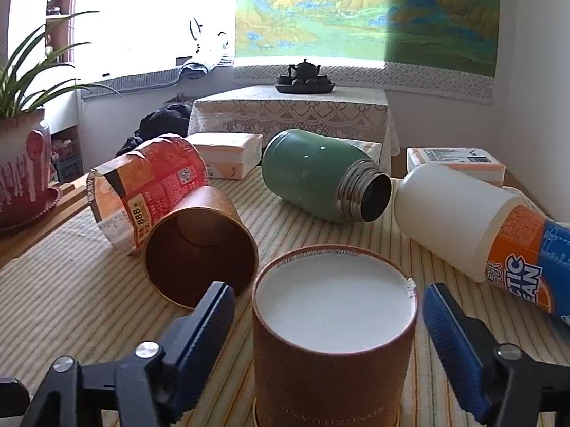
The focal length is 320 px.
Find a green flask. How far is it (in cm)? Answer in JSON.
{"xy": [327, 177], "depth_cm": 26.9}
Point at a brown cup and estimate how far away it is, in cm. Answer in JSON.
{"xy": [201, 244], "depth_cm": 24.3}
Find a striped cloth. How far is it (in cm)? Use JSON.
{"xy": [81, 299], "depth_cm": 17.6}
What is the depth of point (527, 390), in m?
0.052
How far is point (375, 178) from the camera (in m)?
0.265
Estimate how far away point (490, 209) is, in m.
0.199
